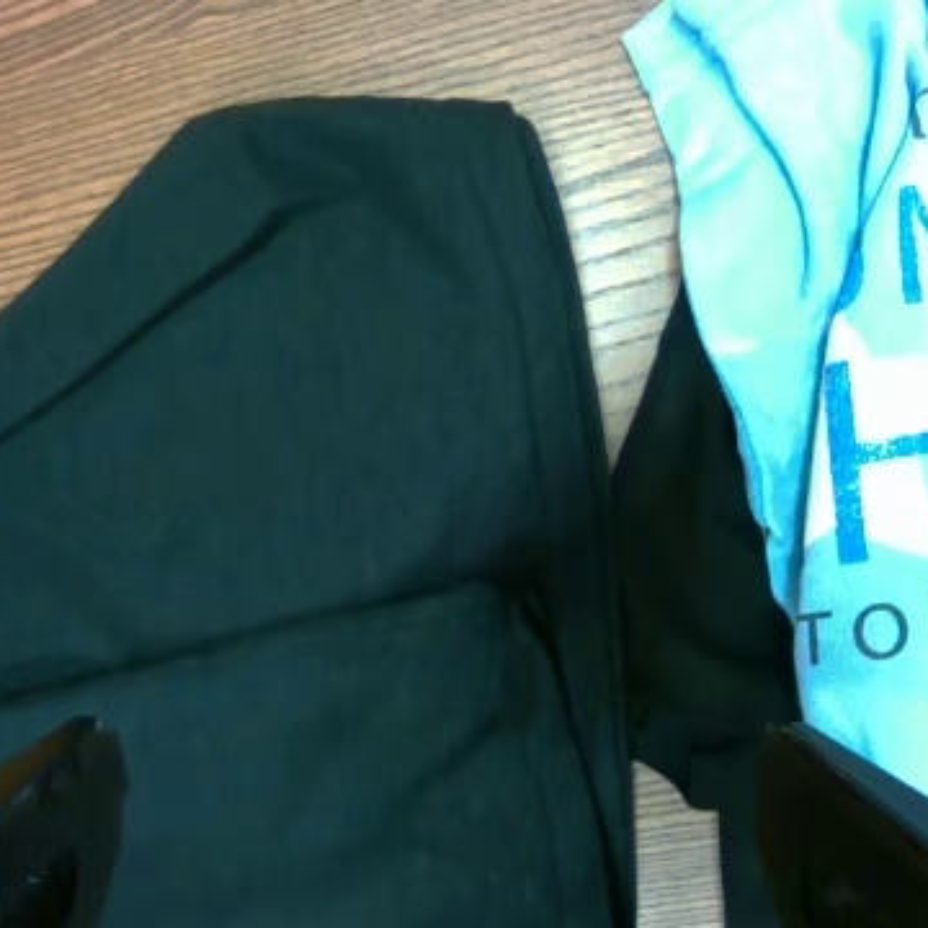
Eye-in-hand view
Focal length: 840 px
How far is the black cloth located at (710, 630) from the end of the gripper fingers?
Answer: 18.8 cm
